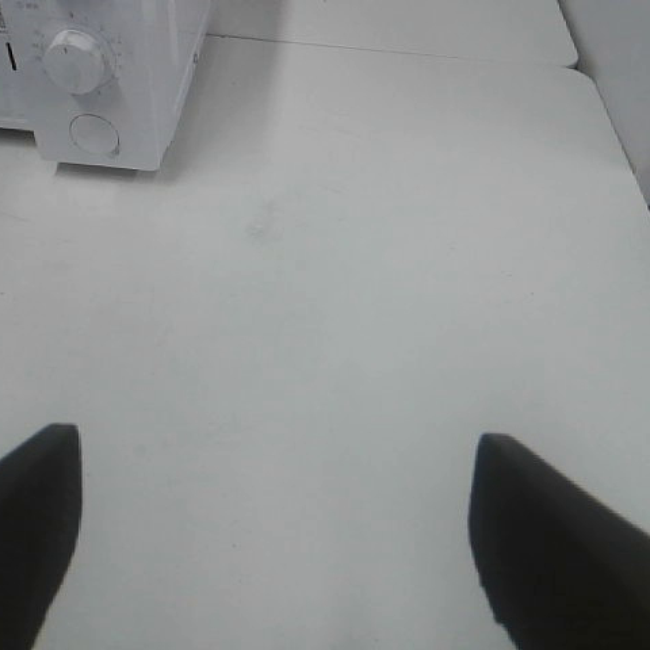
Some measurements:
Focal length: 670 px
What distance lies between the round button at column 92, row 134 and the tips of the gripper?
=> about 43 centimeters
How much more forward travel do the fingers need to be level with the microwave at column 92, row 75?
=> about 37 centimeters
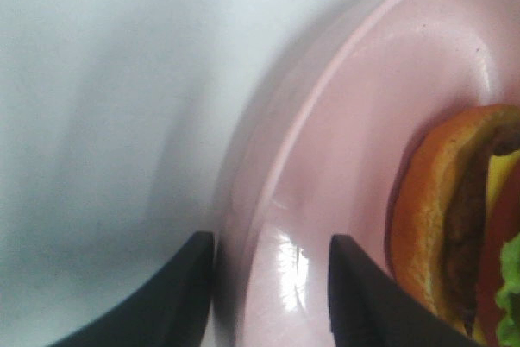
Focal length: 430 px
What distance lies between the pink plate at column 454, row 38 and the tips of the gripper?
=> about 12 centimeters
